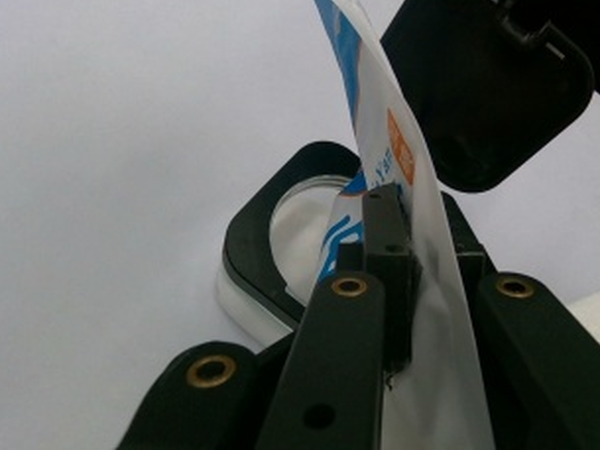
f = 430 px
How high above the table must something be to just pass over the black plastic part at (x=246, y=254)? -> It reaches 8.2 cm.
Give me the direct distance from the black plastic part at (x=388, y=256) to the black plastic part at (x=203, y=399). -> Around 5.0 cm.
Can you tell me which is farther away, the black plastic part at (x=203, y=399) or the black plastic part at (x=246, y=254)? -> The black plastic part at (x=246, y=254), I'd say.
